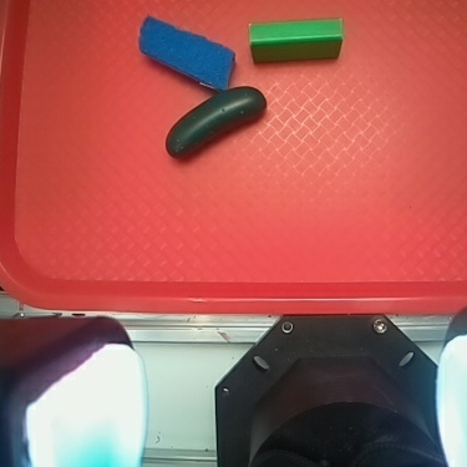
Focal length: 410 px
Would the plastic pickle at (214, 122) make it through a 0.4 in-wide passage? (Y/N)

N

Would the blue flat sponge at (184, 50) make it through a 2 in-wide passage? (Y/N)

Y

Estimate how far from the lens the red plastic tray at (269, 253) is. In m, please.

It's 0.279 m away.

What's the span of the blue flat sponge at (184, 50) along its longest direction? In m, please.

Around 0.067 m long.

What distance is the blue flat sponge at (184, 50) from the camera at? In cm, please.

Somewhere near 26.7 cm.

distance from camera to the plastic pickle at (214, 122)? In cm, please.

Its depth is about 26.4 cm.

